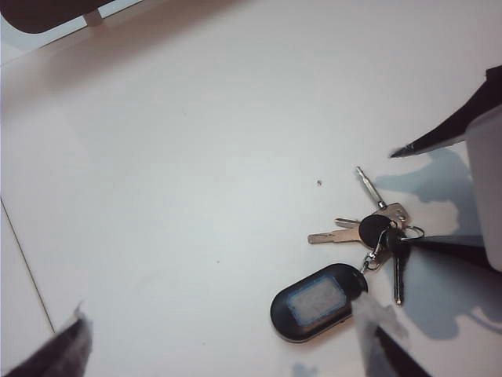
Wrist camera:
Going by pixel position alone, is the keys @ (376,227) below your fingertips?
No.
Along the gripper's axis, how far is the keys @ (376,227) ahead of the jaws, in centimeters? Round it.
16cm.
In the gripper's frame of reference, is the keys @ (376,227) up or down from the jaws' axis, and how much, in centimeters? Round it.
8cm down.
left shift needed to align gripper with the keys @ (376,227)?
No.
